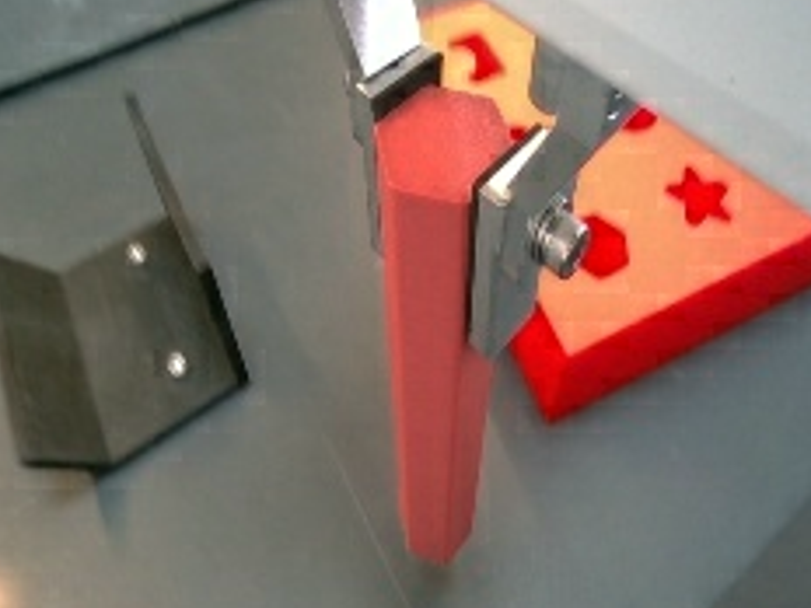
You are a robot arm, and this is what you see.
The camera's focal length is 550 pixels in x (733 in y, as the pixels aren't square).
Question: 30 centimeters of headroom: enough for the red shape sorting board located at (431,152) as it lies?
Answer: Yes

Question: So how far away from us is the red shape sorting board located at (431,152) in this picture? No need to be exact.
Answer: 13 centimeters, roughly.

